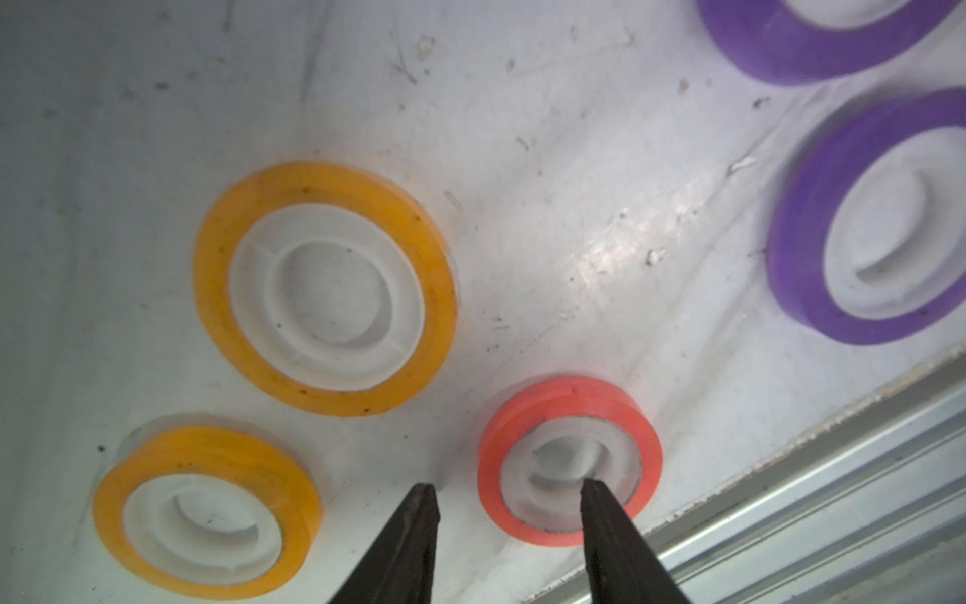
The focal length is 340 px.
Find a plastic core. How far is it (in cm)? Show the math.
Position in the image: (893, 260)
Edge pixels: (894, 146), (894, 316)
Apparent size = 316 - 146 = 170 px
Physical size ≈ 3.8 cm
Depth = focal length * physical size / apparent size = 340 * 3.8 / 170 = 7.6 cm
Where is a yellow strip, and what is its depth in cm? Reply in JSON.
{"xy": [293, 183], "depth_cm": 6.5}
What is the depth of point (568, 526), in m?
0.103
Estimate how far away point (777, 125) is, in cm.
7.1
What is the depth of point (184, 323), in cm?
7.7
